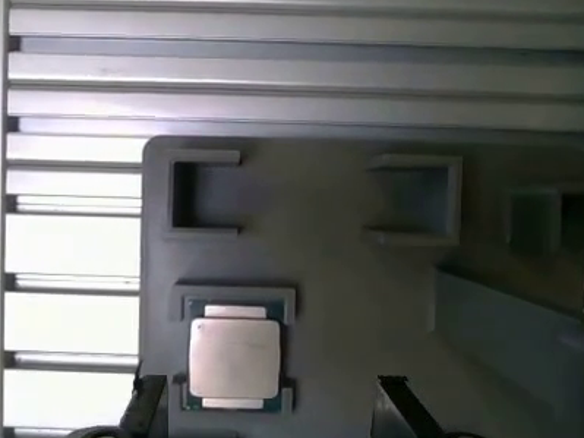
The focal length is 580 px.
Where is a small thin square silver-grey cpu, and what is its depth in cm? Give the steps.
Position in the image: (233, 350)
Opposite edges: (189, 358), (280, 358)
Span in the image = 280 - 189 = 91 px
Physical span ~ 4.2 cm
Depth = focal length * physical span / span in the image = 580 * 4.2 / 91 = 26.8 cm
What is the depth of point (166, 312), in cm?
28.2
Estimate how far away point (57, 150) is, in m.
0.289
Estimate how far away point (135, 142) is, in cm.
28.8
